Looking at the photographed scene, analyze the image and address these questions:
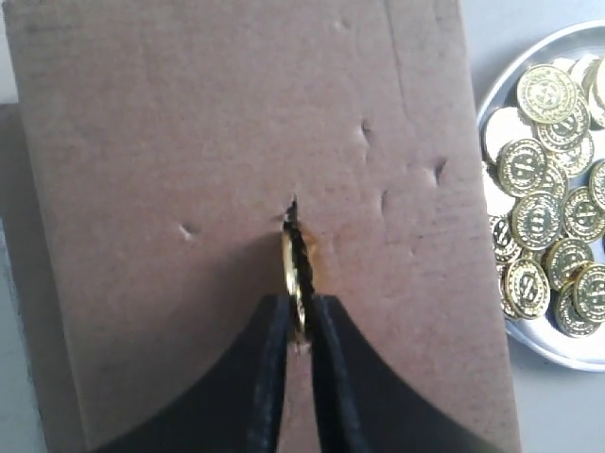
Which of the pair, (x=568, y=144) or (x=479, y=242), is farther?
(x=568, y=144)

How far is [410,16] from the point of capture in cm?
14.6

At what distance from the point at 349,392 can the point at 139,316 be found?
7.2 cm

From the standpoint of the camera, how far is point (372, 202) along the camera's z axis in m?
0.145

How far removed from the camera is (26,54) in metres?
0.125

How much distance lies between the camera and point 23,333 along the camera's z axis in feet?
0.735

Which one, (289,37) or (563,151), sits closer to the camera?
(289,37)

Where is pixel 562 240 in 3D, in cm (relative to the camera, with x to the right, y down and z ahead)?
(15.3, 2.0, 27.4)

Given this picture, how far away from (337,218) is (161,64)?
68 mm

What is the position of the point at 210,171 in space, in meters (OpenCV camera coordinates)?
(-0.026, -0.010, 0.135)

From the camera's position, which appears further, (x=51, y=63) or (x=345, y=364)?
(x=51, y=63)

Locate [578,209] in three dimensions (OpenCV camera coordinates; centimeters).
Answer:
(16.4, 0.3, 27.9)

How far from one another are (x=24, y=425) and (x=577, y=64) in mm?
350

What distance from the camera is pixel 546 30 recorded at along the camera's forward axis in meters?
0.274

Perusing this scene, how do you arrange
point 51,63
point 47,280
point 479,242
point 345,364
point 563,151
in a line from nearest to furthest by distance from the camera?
point 345,364, point 51,63, point 479,242, point 47,280, point 563,151

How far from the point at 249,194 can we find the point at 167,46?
4.7 centimetres

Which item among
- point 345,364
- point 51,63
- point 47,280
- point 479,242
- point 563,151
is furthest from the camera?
point 563,151

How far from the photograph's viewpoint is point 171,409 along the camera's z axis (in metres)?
0.070

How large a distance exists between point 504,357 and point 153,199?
123mm

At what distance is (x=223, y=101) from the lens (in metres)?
0.135

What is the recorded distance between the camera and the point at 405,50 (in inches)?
5.72

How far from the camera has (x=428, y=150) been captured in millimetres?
148

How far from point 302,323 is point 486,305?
0.203ft
